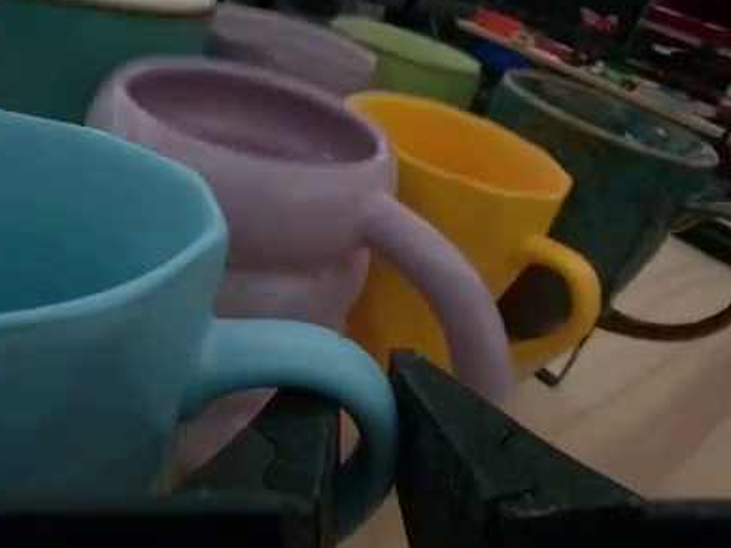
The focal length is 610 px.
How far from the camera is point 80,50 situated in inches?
6.72

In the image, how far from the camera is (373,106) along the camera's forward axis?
0.248 m

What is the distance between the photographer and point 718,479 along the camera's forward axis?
33.8cm

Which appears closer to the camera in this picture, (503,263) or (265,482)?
(265,482)

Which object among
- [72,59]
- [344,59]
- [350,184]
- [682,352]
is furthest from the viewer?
[682,352]

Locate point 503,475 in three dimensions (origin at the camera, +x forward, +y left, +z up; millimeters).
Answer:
(65, -14, -21)

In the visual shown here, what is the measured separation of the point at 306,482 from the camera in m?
0.062

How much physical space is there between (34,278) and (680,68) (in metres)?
3.371

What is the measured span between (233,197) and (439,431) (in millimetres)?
80

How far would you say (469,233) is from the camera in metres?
0.206

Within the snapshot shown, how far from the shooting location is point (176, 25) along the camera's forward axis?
7.59 inches

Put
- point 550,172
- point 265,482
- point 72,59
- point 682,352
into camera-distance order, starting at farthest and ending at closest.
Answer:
point 682,352
point 550,172
point 72,59
point 265,482

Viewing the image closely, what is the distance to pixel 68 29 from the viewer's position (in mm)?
167

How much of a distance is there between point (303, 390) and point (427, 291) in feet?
0.234

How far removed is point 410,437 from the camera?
8.7 centimetres

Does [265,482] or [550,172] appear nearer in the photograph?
[265,482]

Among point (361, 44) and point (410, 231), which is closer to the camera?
point (410, 231)

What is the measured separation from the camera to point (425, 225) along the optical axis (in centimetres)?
15.3

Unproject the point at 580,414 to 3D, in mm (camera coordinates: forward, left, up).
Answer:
(350, -118, -78)

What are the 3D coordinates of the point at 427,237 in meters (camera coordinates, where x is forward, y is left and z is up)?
(0.151, -0.015, 0.009)

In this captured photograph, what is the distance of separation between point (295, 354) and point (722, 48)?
11.270ft

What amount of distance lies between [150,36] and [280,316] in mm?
99

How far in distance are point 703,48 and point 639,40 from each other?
0.953 ft
